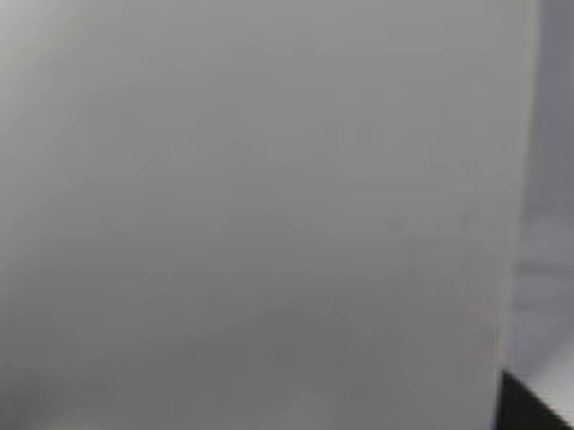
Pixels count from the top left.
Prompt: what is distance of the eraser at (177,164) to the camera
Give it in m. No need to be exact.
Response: About 0.09 m.

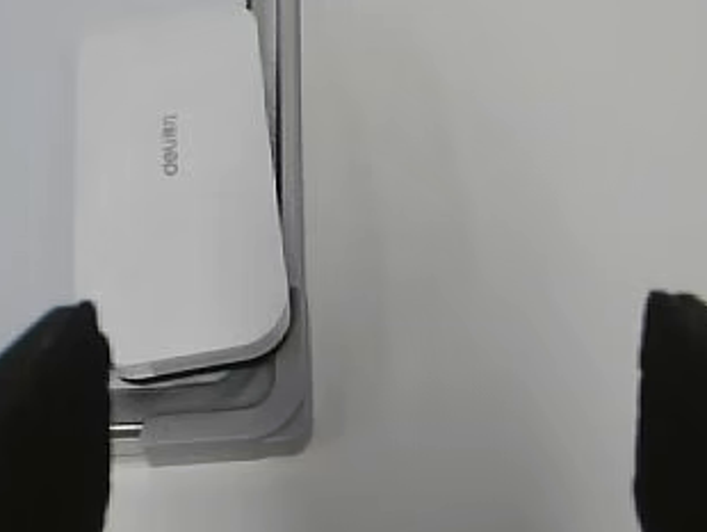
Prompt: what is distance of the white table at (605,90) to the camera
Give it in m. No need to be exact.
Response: About 0.40 m.

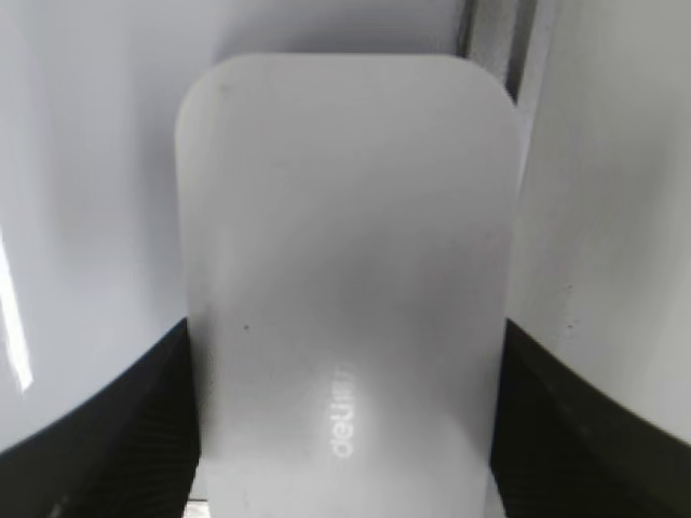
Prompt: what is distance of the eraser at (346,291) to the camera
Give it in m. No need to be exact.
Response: About 0.10 m.

